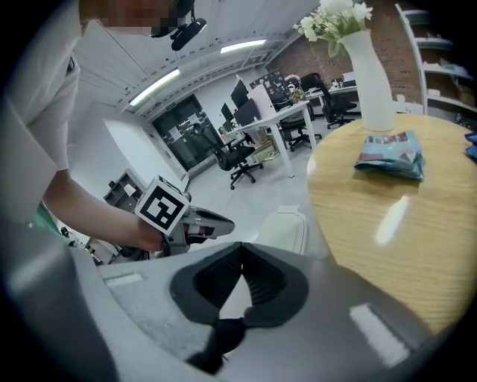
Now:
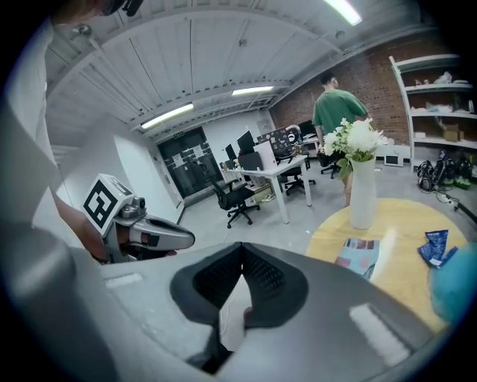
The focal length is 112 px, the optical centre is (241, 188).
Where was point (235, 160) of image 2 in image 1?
[233, 119]
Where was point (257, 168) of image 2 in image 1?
[254, 119]
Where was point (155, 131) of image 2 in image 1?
[146, 108]
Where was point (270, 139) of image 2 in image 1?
[265, 83]
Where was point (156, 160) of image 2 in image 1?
[153, 137]
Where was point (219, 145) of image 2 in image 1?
[216, 111]
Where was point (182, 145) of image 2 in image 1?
[177, 118]
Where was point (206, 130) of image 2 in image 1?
[200, 98]
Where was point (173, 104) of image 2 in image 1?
[158, 75]
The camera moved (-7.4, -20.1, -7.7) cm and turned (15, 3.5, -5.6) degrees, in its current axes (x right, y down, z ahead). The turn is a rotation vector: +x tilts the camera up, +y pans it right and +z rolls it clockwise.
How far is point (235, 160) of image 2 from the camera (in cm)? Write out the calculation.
In image 1: (233, 119)
Lens distortion: too large to triangulate
Depth ~ 252.1 cm
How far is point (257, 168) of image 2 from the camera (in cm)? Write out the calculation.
In image 1: (254, 119)
Lens distortion: too large to triangulate
Depth ~ 146.1 cm
